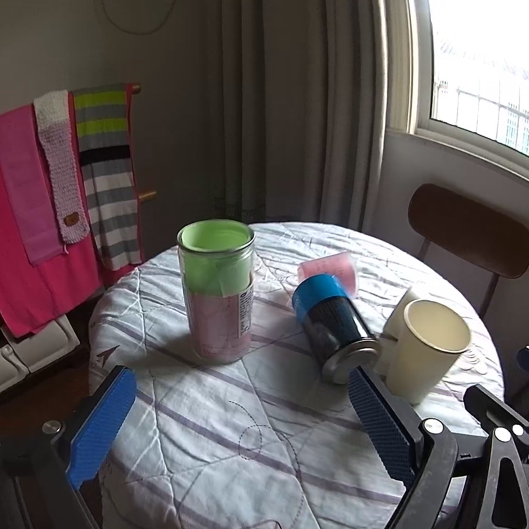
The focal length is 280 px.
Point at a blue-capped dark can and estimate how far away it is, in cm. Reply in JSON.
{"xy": [343, 344], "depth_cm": 22.6}
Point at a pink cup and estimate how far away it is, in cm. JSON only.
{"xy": [340, 264], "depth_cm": 32.7}
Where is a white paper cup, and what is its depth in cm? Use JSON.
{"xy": [433, 334], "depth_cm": 22.0}
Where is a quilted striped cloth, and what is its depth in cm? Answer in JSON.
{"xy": [101, 109], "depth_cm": 73.1}
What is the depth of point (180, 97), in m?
1.138
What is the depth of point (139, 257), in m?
1.090
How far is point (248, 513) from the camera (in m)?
0.156
